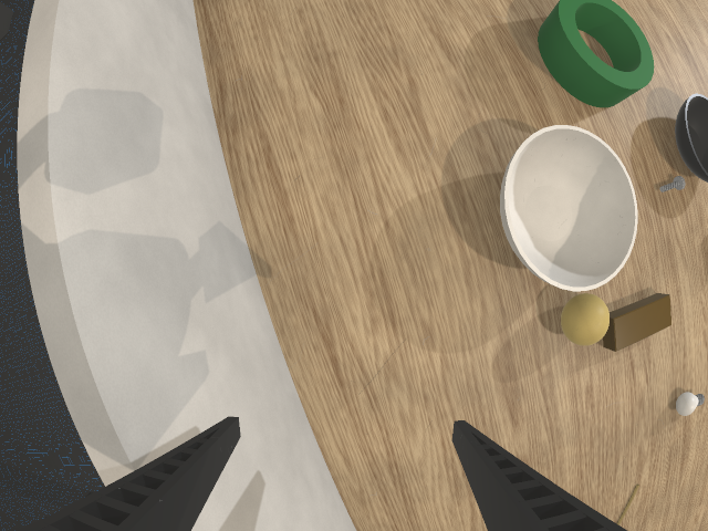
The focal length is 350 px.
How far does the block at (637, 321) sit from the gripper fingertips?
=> 284 mm.
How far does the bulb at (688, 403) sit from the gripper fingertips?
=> 389 mm.
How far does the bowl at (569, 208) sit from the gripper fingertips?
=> 257 mm.
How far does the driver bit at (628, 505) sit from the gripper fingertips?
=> 421 mm.
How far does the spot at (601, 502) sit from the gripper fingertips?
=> 378 mm.
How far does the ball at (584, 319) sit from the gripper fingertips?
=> 209 mm.
